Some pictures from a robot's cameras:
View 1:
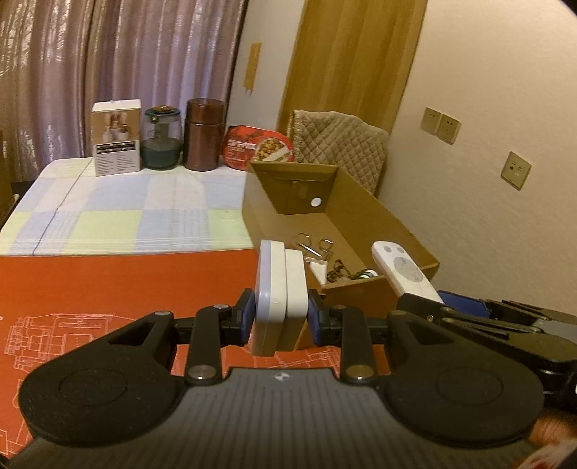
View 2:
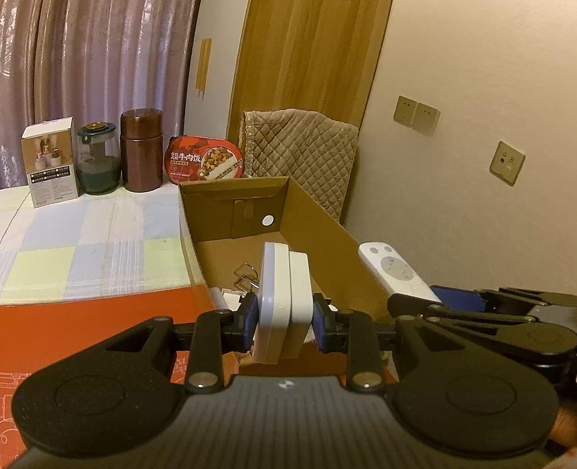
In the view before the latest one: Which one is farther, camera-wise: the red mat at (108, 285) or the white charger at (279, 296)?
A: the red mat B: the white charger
A
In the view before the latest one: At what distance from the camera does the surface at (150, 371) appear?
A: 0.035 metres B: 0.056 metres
B
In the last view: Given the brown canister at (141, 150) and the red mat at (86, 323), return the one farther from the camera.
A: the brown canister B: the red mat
A
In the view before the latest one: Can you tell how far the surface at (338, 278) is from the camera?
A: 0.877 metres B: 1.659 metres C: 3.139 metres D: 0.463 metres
D
